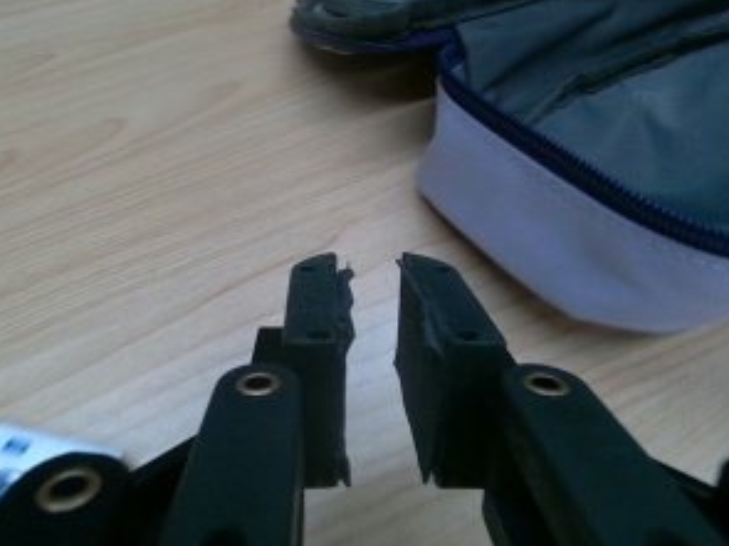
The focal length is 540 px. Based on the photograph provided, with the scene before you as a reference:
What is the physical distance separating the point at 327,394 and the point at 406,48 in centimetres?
14.9

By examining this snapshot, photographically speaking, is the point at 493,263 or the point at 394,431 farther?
the point at 493,263

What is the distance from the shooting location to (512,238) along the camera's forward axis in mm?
158

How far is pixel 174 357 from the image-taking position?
0.145m

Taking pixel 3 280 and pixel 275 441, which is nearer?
pixel 275 441

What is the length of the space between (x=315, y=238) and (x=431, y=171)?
0.146 ft

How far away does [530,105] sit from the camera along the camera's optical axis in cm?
20.2

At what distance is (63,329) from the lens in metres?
0.149

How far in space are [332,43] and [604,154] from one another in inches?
4.02

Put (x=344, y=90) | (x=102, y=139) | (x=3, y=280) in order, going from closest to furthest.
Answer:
(x=3, y=280), (x=102, y=139), (x=344, y=90)

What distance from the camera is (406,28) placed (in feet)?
0.616

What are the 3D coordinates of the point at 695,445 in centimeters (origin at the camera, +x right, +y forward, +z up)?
(8.0, 13.8, -4.2)

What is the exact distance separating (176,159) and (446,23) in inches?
4.28

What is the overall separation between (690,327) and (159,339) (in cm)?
14.5

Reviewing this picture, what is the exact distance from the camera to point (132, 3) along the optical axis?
0.257 m

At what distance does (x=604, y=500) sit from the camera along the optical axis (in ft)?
0.177

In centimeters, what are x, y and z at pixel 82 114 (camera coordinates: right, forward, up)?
(-11.4, 20.5, 6.4)

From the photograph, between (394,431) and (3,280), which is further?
(3,280)

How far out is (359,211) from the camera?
0.590 ft

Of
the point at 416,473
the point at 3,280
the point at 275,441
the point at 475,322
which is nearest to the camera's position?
the point at 275,441

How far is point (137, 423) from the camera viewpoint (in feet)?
0.440

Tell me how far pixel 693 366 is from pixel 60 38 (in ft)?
0.921

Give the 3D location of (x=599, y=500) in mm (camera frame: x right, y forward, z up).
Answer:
(22, 54, -22)
